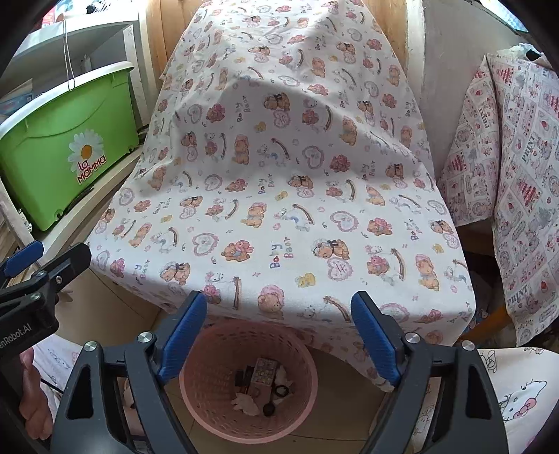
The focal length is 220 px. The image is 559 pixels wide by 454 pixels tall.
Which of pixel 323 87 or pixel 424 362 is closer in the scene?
pixel 424 362

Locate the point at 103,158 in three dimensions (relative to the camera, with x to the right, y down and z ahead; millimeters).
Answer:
(-442, -194, 377)

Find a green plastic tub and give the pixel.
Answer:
[66, 140]

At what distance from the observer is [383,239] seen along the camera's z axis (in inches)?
8.79

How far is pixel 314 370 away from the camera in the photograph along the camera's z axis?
30.4 centimetres

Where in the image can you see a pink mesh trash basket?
(213, 395)

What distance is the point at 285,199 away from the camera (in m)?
0.278

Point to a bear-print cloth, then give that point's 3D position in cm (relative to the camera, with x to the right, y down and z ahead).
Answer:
[280,175], at (0.1, -9.1, 31.6)

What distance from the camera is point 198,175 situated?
0.335 m

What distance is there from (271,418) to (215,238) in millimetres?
450

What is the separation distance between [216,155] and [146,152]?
0.693ft

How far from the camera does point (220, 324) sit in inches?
14.71

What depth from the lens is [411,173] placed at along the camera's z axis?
1.011 feet

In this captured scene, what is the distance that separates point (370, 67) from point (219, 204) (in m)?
0.373

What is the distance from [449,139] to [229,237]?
525 mm

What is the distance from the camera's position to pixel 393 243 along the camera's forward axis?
0.711ft

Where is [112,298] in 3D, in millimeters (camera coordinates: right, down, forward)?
(-427, 163, 410)

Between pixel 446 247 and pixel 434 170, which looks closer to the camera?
pixel 446 247

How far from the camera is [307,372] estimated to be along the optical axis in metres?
0.318

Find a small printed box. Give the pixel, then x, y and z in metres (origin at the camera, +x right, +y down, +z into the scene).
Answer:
(264, 372), at (-0.038, 0.345, 0.460)

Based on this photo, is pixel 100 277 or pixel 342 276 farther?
pixel 100 277
